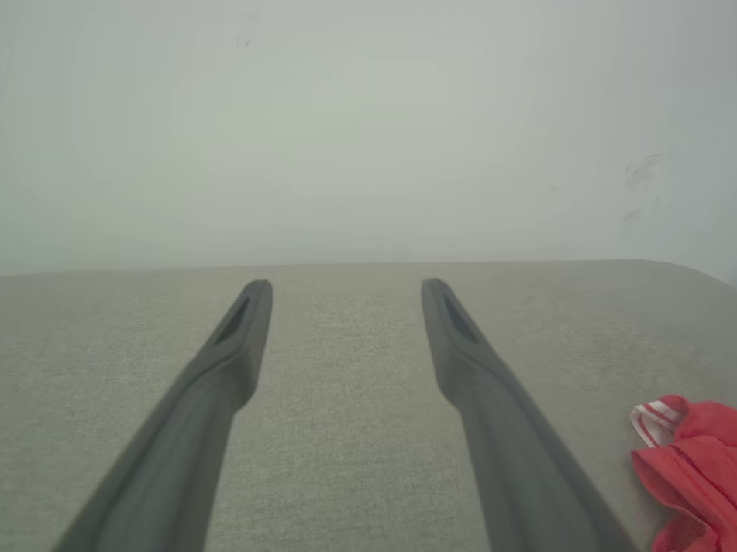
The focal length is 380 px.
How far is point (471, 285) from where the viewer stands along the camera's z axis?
45.9 centimetres

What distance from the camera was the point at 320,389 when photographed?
0.291 meters

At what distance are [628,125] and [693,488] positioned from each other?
0.668m

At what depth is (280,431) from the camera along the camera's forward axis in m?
0.257

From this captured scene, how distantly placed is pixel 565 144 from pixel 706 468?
57.9 centimetres

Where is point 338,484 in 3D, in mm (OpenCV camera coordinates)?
(-18, 124, 230)

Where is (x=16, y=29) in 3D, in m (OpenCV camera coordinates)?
(-0.439, -0.307, 0.431)

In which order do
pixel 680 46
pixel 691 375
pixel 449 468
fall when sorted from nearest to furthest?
pixel 449 468 → pixel 691 375 → pixel 680 46

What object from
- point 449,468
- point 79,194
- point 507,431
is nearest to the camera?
point 507,431

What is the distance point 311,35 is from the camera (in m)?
0.508

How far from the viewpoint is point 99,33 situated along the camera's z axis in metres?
0.453

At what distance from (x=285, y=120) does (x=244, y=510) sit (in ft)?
1.639

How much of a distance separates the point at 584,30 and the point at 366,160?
40.3 cm

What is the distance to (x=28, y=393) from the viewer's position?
0.860 feet

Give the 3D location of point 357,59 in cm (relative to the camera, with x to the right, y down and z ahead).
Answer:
(-1.6, -31.3, 53.4)

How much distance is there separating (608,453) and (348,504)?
185mm

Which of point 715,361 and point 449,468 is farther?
point 715,361

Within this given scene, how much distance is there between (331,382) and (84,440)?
0.542ft

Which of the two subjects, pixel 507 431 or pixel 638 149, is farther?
pixel 638 149

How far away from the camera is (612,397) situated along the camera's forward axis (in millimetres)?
312

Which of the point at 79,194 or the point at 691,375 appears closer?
the point at 691,375

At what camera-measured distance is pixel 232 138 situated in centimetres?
54.8

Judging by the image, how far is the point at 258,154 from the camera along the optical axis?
0.566 metres
